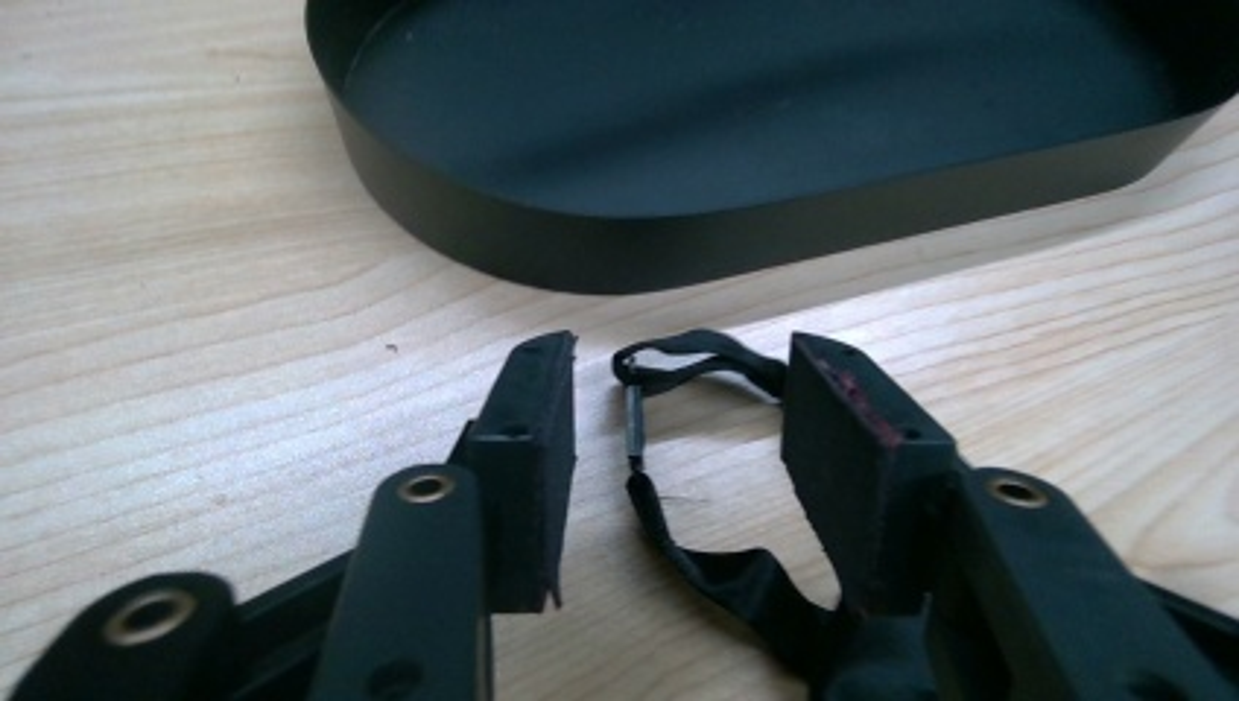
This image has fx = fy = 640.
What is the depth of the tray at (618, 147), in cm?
18.1
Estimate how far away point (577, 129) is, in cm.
18.7
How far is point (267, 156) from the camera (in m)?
0.174
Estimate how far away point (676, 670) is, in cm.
12.0
